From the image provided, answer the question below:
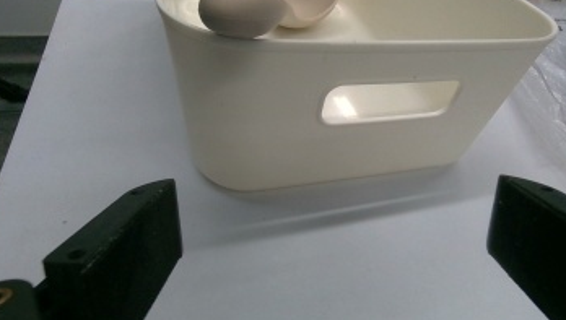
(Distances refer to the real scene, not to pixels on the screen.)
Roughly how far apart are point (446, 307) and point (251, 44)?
150 mm

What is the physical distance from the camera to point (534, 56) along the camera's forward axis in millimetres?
170

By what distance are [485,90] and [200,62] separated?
0.141 meters

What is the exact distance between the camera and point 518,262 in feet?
0.265

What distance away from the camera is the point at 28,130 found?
0.722 ft

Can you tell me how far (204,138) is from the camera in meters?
0.172

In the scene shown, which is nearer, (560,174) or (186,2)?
(560,174)

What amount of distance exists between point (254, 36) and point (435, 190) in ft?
0.522

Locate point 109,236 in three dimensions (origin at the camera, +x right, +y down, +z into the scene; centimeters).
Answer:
(-3.2, 1.4, 6.7)

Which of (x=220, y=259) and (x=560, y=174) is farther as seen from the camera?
(x=560, y=174)

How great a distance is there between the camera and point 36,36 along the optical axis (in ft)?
4.305

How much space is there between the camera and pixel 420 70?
15.4 centimetres

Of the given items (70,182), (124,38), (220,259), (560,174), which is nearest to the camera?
(220,259)

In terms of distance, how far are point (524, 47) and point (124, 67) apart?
260 millimetres

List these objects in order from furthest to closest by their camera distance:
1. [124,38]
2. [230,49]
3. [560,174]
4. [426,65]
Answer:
[124,38]
[560,174]
[426,65]
[230,49]

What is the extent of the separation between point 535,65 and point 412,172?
0.795ft

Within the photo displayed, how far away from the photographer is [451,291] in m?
0.172

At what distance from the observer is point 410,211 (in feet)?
0.673

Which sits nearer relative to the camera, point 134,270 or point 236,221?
point 134,270

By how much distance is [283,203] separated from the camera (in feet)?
0.661

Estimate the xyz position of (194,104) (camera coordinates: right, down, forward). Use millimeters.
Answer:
(-39, -24, 158)

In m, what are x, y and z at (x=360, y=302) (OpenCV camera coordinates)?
(0.037, 0.068, 0.165)

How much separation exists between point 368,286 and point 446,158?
0.103 metres
